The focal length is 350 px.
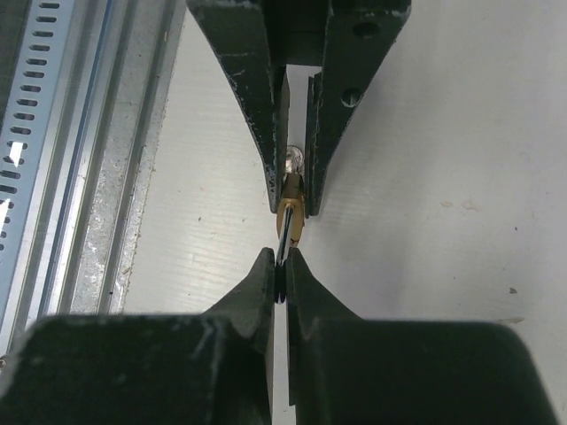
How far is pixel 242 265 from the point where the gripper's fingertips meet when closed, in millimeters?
74

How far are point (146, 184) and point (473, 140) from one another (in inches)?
8.24

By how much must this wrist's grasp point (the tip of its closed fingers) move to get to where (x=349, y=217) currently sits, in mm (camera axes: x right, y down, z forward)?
(41, -16, 60)

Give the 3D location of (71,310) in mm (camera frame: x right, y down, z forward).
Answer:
(-148, 66, 237)

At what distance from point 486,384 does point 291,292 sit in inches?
2.66

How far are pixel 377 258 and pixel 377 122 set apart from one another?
0.273 feet

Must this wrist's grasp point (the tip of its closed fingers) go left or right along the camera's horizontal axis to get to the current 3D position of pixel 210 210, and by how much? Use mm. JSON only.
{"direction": "left", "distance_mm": 47}

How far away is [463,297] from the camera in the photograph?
0.644ft

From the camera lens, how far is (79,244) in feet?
0.785

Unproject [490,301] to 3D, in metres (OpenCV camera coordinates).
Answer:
(0.117, 0.049, 0.194)

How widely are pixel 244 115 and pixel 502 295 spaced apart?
0.565ft

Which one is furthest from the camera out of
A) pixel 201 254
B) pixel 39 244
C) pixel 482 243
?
pixel 39 244

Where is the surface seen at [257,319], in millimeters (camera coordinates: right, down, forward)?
(-6, 23, 74)

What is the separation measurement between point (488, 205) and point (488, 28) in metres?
0.108

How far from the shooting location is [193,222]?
224 millimetres

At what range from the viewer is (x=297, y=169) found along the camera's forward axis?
212 millimetres

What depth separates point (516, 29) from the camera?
8.02 inches

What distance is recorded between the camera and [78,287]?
23.7 cm

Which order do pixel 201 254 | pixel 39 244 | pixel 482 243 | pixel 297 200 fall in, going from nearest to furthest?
1. pixel 297 200
2. pixel 482 243
3. pixel 201 254
4. pixel 39 244

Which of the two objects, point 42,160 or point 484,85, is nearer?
point 484,85

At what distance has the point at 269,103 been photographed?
132 millimetres

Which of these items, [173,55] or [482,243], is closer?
[482,243]

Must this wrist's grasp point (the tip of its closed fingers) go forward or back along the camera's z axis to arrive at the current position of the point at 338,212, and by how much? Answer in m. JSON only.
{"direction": "forward", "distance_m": 0.061}

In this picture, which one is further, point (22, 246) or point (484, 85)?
point (22, 246)

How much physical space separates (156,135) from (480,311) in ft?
0.757

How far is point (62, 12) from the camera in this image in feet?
0.839

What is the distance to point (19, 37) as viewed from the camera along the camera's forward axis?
0.261 metres
